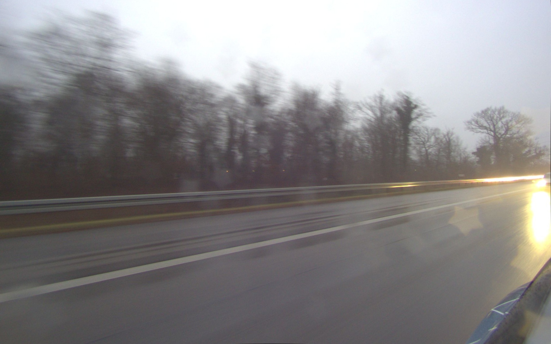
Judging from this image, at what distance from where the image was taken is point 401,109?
190 ft

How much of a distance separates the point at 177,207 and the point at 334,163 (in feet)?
114

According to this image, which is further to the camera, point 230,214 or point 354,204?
point 354,204

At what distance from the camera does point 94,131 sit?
2102 cm

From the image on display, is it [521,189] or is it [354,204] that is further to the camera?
[521,189]

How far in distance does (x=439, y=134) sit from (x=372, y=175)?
48513 mm

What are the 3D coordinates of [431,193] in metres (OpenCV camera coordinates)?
(10.74, 1.58, 19.12)

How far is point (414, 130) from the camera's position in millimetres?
57085

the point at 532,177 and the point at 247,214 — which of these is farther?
the point at 532,177

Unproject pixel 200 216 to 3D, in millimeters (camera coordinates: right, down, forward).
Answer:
(-2289, 1468, 9105)

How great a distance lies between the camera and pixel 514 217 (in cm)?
930

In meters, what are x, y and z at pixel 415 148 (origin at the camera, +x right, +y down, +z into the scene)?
(27.14, -3.75, 53.89)

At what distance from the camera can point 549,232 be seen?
7082 millimetres

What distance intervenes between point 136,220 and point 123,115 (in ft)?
69.4

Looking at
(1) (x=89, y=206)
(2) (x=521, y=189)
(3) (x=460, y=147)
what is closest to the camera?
(1) (x=89, y=206)

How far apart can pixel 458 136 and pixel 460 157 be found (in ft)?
15.4

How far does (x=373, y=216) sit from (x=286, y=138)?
2333cm

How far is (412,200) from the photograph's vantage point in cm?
1465

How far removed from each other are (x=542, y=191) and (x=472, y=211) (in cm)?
1659

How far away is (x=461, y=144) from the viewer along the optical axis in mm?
67144

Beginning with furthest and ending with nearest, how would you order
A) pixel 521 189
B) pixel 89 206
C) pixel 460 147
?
pixel 460 147
pixel 521 189
pixel 89 206

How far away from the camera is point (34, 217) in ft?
36.2

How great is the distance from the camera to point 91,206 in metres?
7.67
